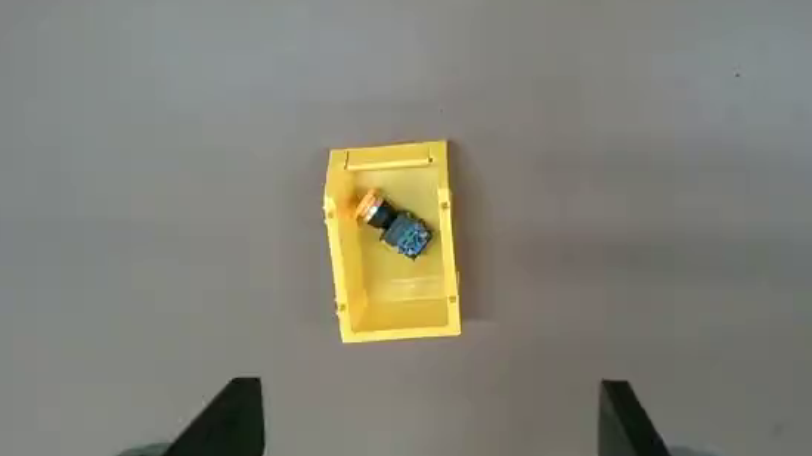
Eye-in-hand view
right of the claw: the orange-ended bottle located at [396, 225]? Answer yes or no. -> No.
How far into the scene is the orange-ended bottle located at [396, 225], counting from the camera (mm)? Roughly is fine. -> 574 millimetres.
